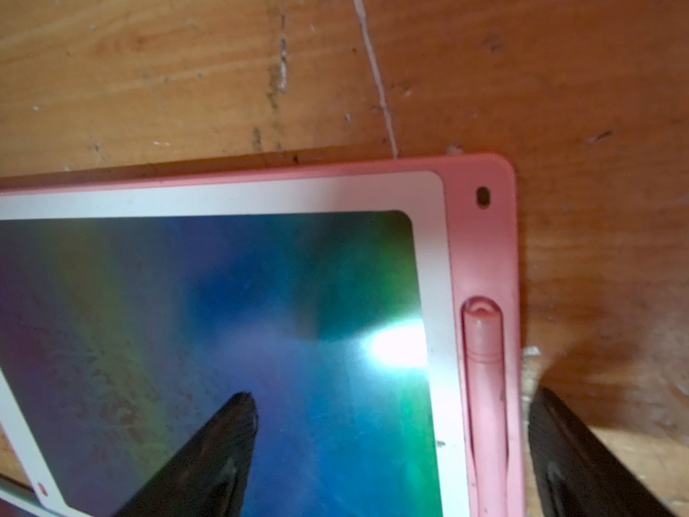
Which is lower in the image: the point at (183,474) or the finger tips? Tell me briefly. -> In the image, the point at (183,474) appears lower than the finger tips.
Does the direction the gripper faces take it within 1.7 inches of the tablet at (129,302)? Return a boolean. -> false
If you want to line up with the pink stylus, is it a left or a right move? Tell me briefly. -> Right, as far as I can tell.
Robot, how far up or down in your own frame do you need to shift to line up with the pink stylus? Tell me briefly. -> About 1.0 inches up.
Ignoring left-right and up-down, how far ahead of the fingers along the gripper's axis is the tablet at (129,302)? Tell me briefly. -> Something like 1.6 inches.
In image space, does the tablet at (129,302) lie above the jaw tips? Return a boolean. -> True.
